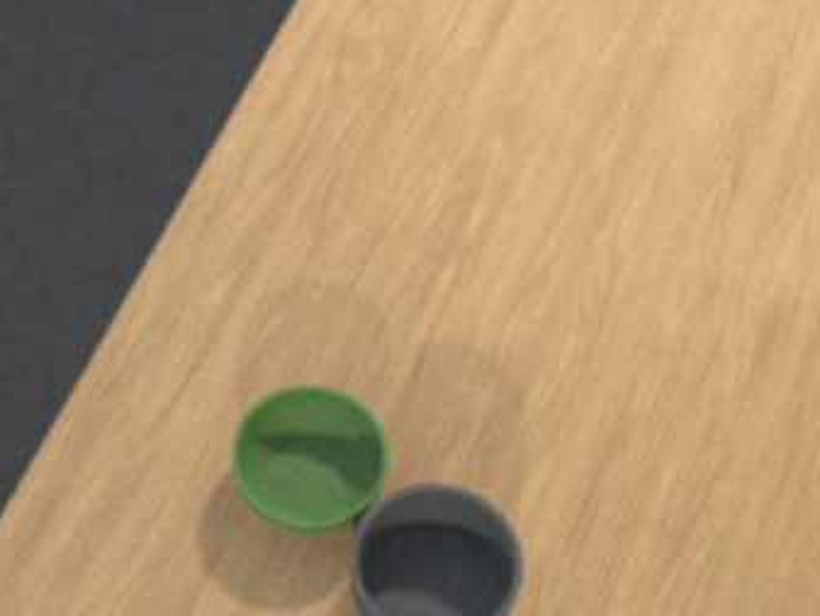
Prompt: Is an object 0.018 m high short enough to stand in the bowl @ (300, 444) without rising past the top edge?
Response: yes

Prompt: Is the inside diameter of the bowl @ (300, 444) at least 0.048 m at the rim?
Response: yes

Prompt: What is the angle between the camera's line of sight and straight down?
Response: approximately 32°

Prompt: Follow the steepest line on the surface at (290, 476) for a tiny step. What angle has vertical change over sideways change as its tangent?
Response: approximately 0°

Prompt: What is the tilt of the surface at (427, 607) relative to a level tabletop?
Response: approximately 0°

